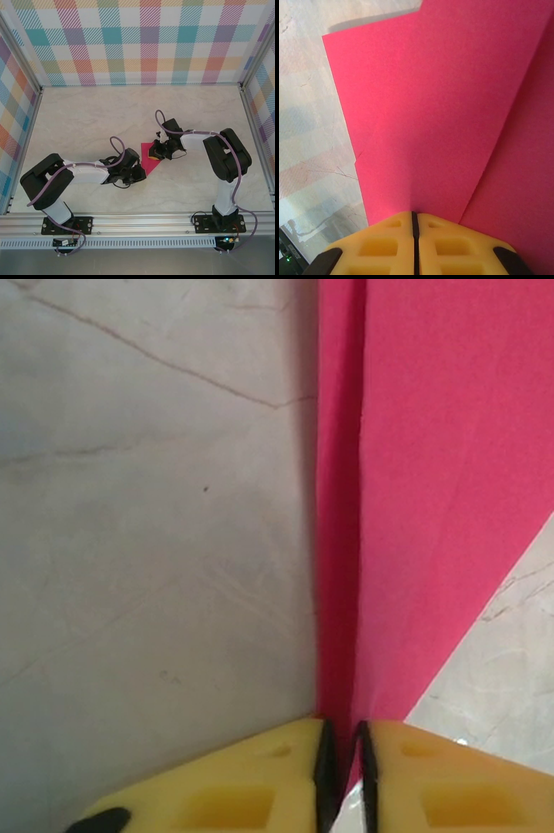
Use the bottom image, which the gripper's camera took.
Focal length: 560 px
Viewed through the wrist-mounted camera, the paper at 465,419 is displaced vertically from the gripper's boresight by 4.9 cm up.
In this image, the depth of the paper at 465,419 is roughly 9.2 cm.
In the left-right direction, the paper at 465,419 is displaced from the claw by 2.0 cm right.
